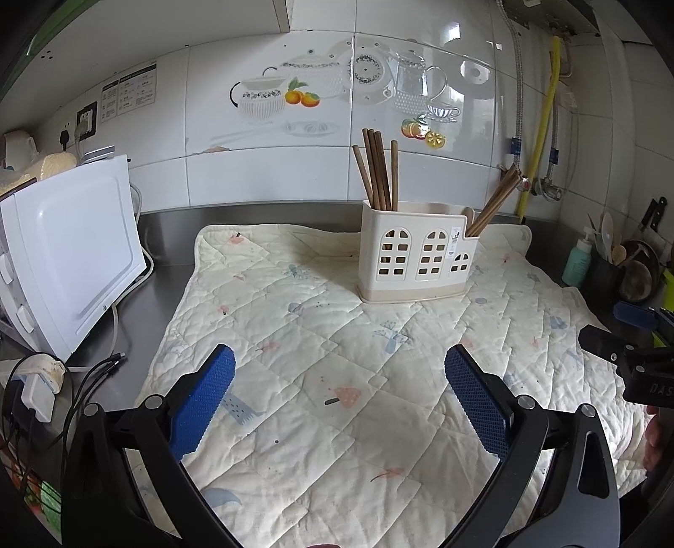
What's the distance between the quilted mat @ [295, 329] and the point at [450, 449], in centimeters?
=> It's about 23.3 centimeters.
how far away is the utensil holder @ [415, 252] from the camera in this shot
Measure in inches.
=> Maybe 14.2 inches.
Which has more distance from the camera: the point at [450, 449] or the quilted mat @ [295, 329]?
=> My answer is the quilted mat @ [295, 329].
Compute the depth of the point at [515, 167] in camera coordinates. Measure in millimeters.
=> Somewhere near 269 millimeters.
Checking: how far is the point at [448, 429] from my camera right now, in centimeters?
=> Depth: 20.1 centimeters.
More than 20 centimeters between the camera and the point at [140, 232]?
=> yes
